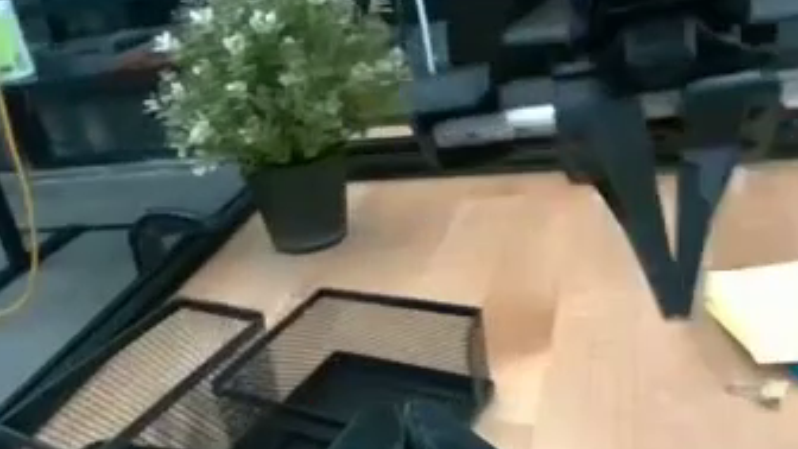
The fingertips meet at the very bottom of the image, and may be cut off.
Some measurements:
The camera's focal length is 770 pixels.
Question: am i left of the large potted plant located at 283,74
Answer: nope

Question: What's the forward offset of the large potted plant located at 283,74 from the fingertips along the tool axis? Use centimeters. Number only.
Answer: 43.3

